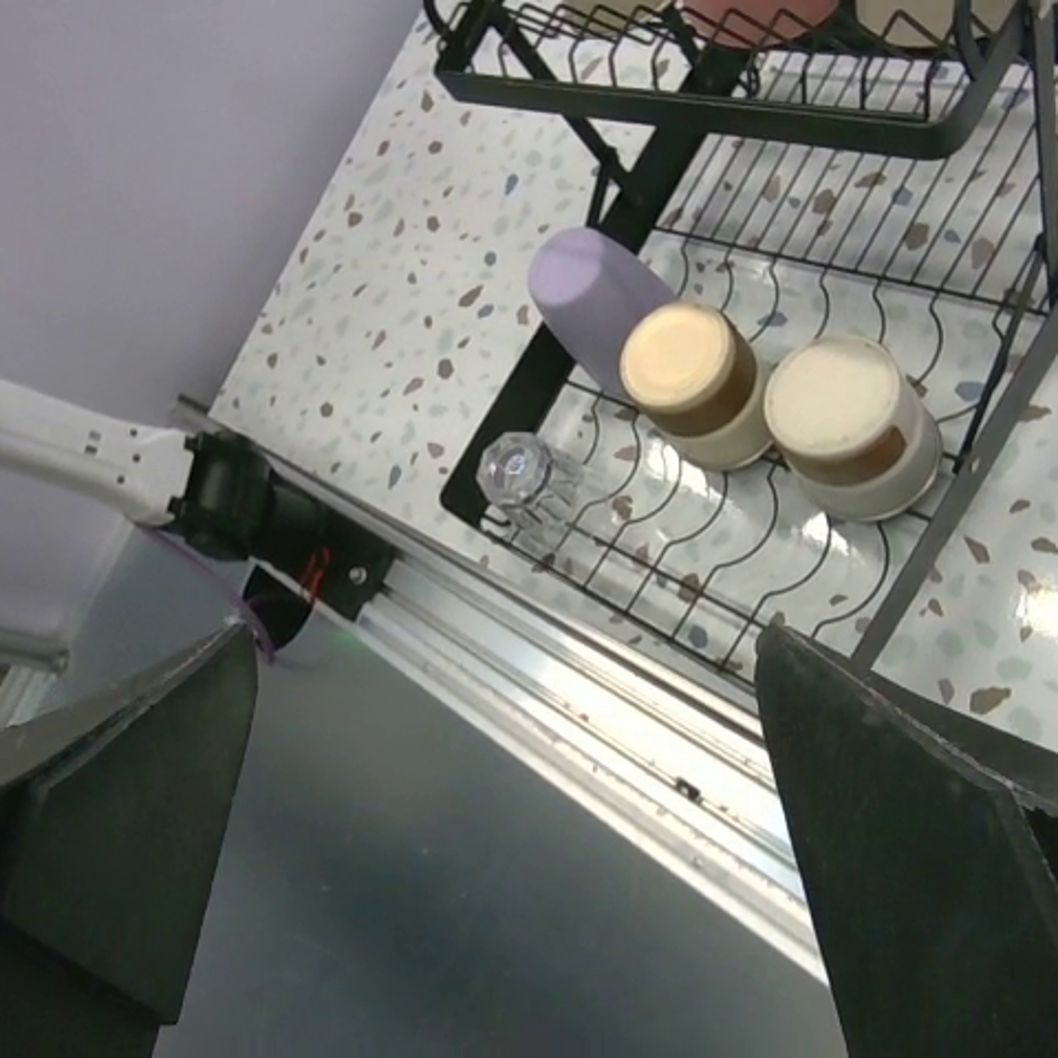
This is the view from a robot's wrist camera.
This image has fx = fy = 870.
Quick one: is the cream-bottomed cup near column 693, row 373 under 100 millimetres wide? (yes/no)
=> yes
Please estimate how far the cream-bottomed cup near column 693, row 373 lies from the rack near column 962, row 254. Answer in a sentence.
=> The cream-bottomed cup near column 693, row 373 and the rack near column 962, row 254 are 196 millimetres apart.
